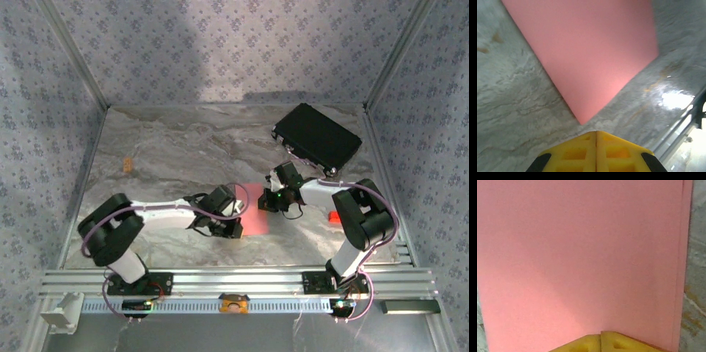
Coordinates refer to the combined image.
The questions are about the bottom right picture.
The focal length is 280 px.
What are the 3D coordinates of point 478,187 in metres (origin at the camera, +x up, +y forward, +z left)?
(0.033, 0.116, 0.048)

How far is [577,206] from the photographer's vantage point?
0.085 metres

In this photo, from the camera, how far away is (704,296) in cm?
6.9

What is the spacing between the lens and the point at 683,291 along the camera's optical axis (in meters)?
0.072

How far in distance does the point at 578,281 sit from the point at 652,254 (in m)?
0.030

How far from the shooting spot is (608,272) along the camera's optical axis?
0.280ft

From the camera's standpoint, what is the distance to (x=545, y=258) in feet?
0.335

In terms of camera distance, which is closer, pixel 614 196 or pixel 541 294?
pixel 614 196

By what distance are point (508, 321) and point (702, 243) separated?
0.329 feet

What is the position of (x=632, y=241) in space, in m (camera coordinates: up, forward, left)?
(0.007, 0.077, -0.011)

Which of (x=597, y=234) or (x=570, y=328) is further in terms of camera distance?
(x=570, y=328)

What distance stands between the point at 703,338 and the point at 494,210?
0.091 meters

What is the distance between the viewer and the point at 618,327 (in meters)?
0.090

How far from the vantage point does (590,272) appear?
0.090 metres

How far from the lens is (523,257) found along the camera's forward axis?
0.111 meters

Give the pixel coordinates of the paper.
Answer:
(576, 214)

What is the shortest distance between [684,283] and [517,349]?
0.309 ft

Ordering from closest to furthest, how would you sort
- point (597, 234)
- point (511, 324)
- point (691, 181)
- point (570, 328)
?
1. point (691, 181)
2. point (597, 234)
3. point (570, 328)
4. point (511, 324)
